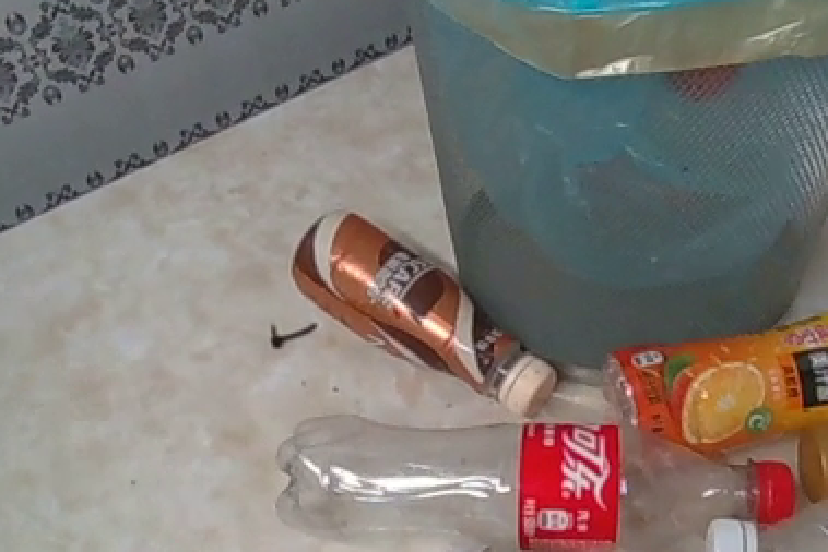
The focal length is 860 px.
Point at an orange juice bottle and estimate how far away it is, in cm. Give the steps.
Position in the image: (715, 396)
Opposite edges: (794, 324), (813, 425)
Size in the image = sqrt((813 - 794)^2 + (425 - 324)^2) = 103 px
Real size ≈ 5.2 cm
Depth = focal length * real size / size in the image = 860 * 5.2 / 103 = 43.4 cm
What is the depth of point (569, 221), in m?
0.387
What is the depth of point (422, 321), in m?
0.470
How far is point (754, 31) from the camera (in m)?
0.288
